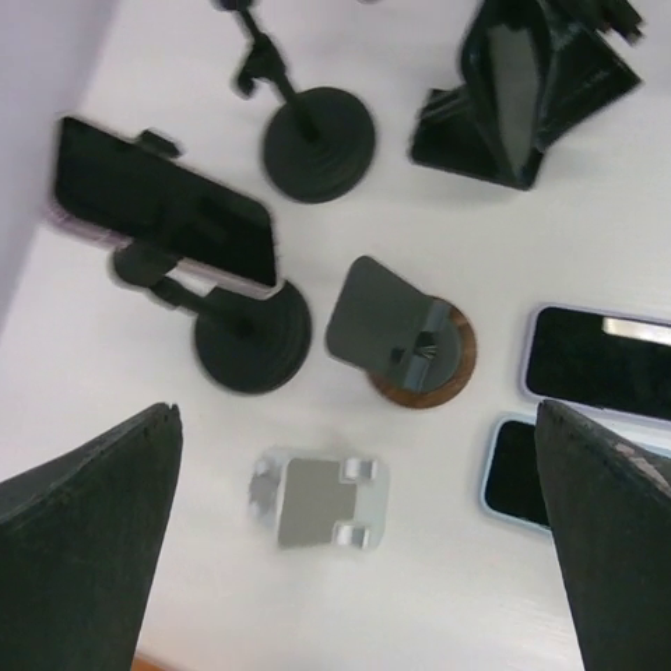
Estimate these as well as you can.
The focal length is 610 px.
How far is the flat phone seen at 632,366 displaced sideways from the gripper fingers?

It's 0.20 m right.

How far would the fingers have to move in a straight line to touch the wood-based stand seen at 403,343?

0.28 m.

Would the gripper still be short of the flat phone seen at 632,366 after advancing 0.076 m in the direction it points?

Yes.

